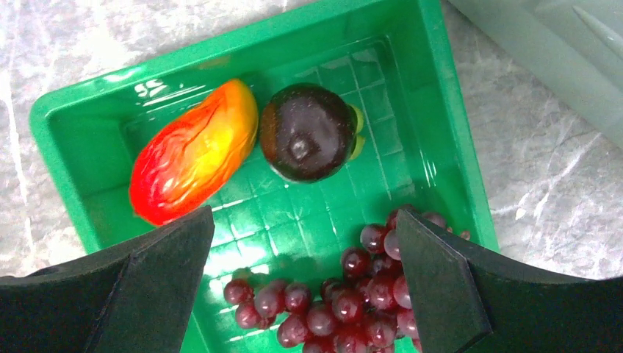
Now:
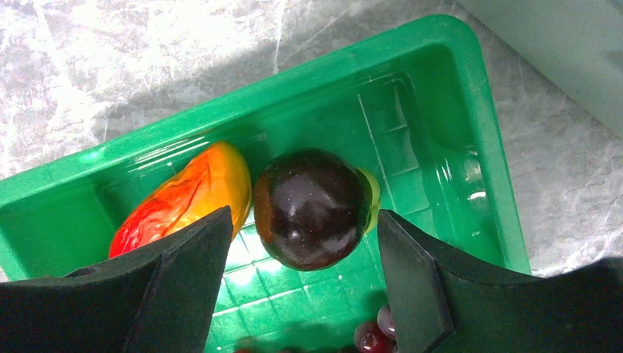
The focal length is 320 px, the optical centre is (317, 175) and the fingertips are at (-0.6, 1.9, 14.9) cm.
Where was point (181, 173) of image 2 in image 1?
[200, 102]
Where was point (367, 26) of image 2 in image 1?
out of view
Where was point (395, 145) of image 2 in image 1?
[377, 97]
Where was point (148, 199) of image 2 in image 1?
[171, 122]
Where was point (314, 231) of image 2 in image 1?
[313, 142]
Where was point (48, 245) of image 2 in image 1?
[84, 159]
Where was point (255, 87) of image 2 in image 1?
[270, 20]
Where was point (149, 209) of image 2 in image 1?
[173, 127]
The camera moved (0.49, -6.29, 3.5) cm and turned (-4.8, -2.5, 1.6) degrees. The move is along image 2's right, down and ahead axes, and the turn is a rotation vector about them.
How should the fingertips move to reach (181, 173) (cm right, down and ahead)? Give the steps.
Match in image 1: (200, 102)
Lens distortion: small
Without the rotation = (200, 102) rotated by (4.8, 2.5, -1.6) degrees = (211, 78)
Parallax in y = 78 − 173 = -95 px
Pixels from centre = 78 − 175 = -97 px
Depth = (focal length × move down − pixels from centre × move ahead) / parallax = (320 × (-6.29) − (-97) × 3.5) / (-95) = (-2012.8 − (-339.5)) / (-95) = -1673.3 / (-95) = 17.6 cm
Right of the camera = (x − centre x) × depth / focal length = (181 − 317) × 17.6 / 320 = -7.5 cm
Down from the camera = (y − centre y) × depth / focal length = (173 − 175) × 17.6 / 320 = -0.1 cm
Offset = (right, down, depth) − fingertips = (-7.5, -0.1, 17.6) − (-0.6, 1.9, 14.9) = (-6.9, -2.0, 2.7) cm
Between the fingers? no
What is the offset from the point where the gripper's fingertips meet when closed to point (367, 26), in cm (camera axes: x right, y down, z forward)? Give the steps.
Match in image 1: out of view, so can't triangulate
Depth ≈ 18.5 cm
Right of the camera = (x − centre x) × depth / focal length = (367 − 317) × 18.5 / 320 = 2.9 cm
Down from the camera = (y − centre y) × depth / focal length = (26 − 175) × 18.5 / 320 = -8.6 cm
Offset = (right, down, depth) − fingertips = (2.9, -8.6, 18.5) − (-0.6, 1.9, 14.9) = (3.5, -10.5, 3.6) cm
Between the fingers? no
